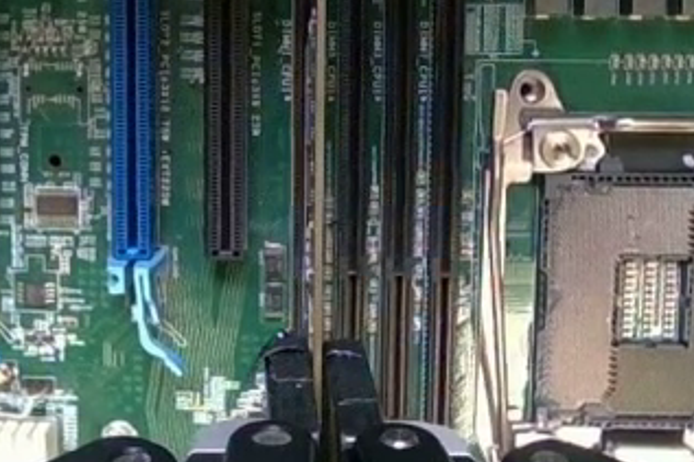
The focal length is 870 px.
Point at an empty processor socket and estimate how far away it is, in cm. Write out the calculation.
Pixel: (655, 287)
Endpoints: (646, 423), (658, 176)
Apparent size = sqrt((658 - 646)^2 + (423 - 176)^2) = 247 px
Actual size ≈ 5.6 cm
Depth = focal length * actual size / apparent size = 870 * 5.6 / 247 = 19.7 cm
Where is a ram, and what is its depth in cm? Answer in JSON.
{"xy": [318, 121], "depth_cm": 19.0}
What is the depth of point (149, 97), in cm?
19.2
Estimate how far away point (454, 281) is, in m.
0.193
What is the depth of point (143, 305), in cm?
18.6
